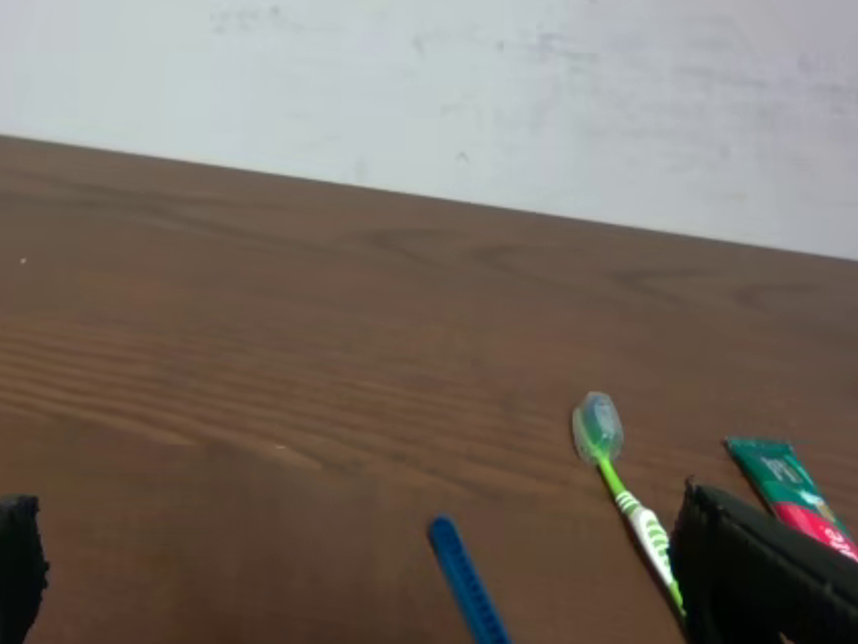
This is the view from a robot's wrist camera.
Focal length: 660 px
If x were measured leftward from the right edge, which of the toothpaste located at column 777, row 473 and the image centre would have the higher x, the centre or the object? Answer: the centre
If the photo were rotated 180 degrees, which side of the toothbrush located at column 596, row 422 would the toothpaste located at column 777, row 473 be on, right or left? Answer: left
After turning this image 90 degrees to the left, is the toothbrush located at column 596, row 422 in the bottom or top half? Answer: top
